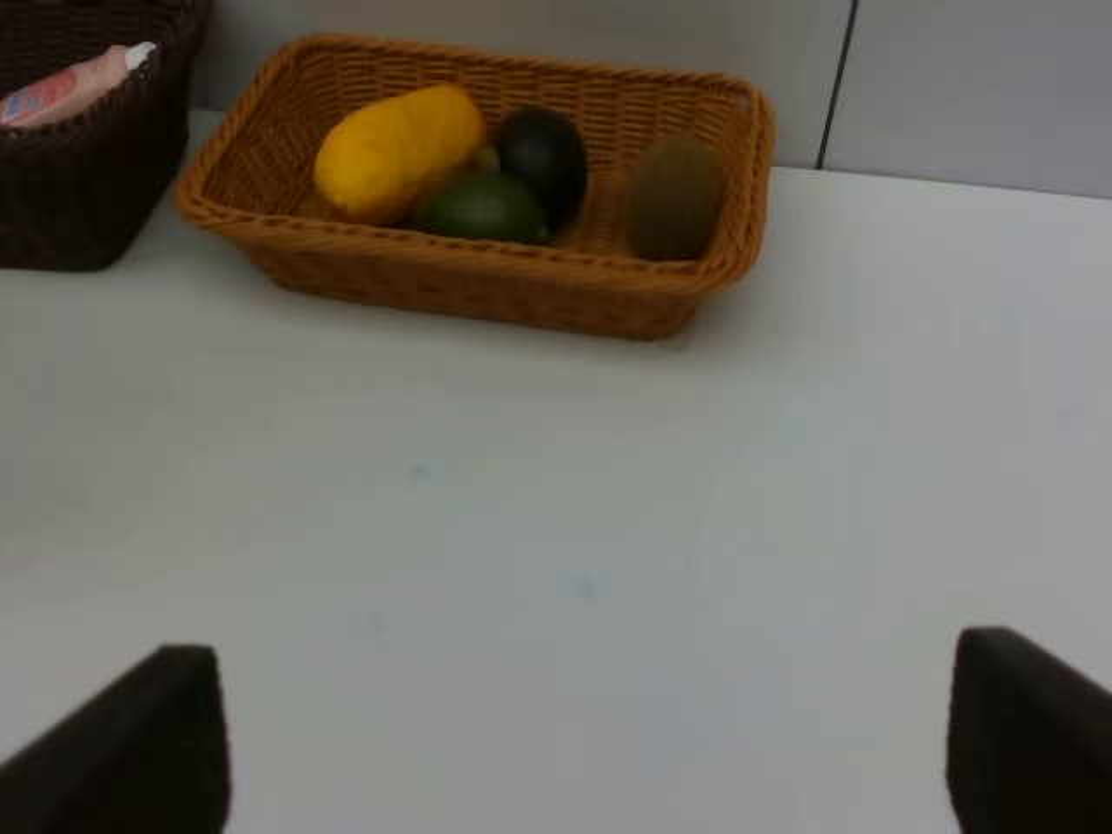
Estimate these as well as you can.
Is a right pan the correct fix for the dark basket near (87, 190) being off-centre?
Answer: no
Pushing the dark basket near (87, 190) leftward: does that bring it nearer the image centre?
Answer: no
